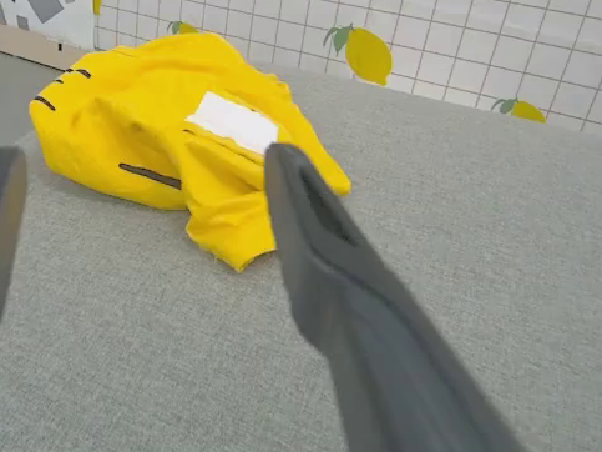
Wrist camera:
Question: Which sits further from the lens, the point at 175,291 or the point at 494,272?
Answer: point at 494,272

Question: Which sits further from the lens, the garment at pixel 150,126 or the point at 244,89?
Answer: point at 244,89

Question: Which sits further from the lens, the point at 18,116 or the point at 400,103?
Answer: point at 18,116

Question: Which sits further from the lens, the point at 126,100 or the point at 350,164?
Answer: point at 350,164

